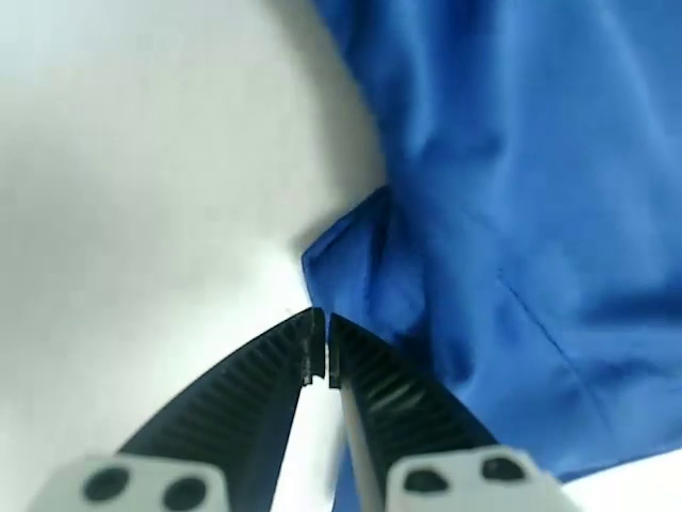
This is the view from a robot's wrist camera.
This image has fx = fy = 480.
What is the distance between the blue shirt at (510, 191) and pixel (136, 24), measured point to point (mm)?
110 millimeters
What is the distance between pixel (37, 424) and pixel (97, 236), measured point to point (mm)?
60 millimeters
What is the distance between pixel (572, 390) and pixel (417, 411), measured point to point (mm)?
87 millimeters
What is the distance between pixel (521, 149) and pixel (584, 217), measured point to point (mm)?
29 millimeters
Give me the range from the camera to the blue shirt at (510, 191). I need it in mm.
137 millimeters
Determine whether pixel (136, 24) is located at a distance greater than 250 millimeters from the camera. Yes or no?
no
